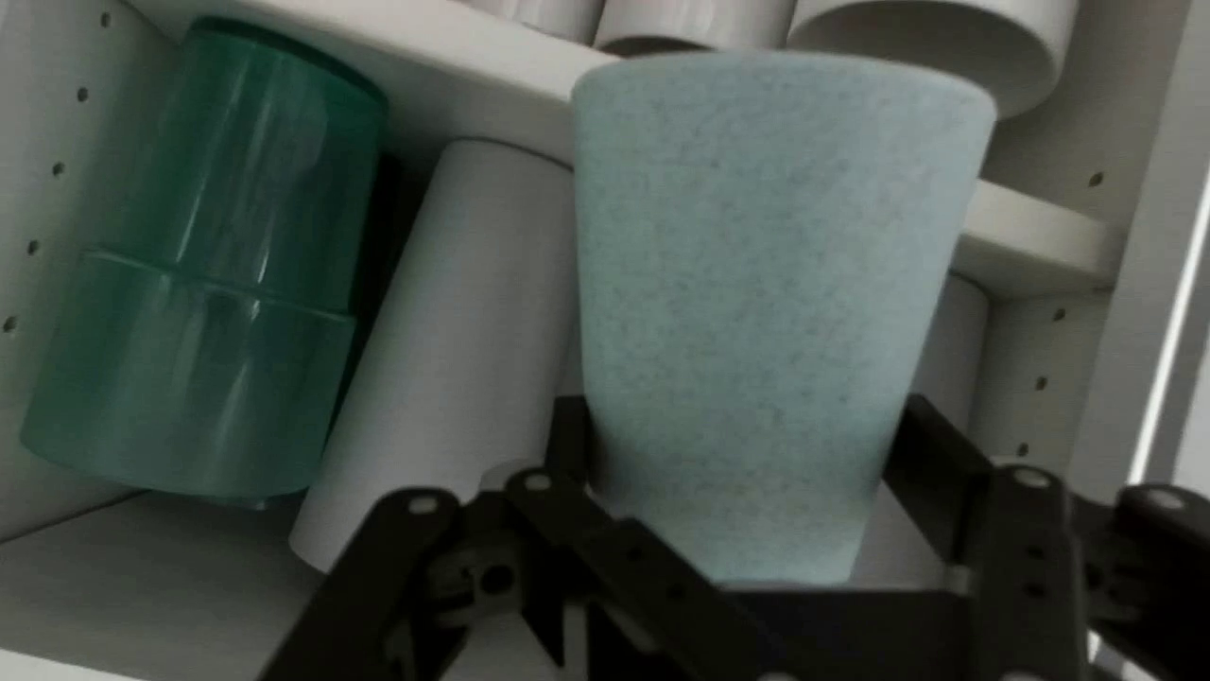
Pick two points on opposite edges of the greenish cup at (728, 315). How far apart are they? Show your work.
Physical size: about 6.7 cm
Edges: (580, 311), (930, 321)
Apparent size = sqrt((930 - 580)^2 + (321 - 311)^2) = 350 px
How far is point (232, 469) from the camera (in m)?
0.21
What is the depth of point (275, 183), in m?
0.22
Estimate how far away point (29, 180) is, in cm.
21.8
